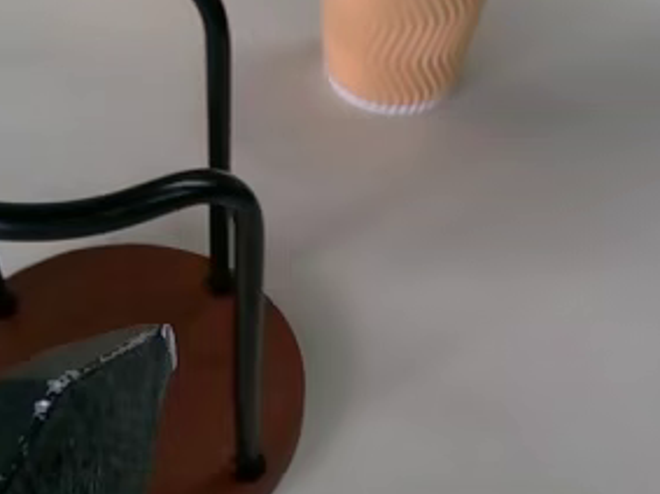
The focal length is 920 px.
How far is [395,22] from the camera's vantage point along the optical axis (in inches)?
12.07

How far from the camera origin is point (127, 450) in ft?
0.292

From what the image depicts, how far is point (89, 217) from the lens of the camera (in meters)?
0.145

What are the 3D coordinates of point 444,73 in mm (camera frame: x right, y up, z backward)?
(41, 62, -333)

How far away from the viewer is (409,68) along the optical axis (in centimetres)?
32.2

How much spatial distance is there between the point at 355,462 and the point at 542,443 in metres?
0.055

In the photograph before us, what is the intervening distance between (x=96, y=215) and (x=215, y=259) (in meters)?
0.126

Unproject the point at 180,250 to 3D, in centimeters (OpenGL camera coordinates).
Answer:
(-4.5, -0.1, -28.4)

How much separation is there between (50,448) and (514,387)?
8.34 inches

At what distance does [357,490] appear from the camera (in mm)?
241

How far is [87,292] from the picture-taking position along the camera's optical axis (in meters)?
0.269

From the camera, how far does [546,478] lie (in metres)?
0.250

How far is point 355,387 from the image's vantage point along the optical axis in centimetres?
26.2

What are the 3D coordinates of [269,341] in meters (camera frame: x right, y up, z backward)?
(-0.017, -0.027, -0.262)

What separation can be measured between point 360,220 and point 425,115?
61 mm

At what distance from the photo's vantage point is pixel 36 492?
7.0cm
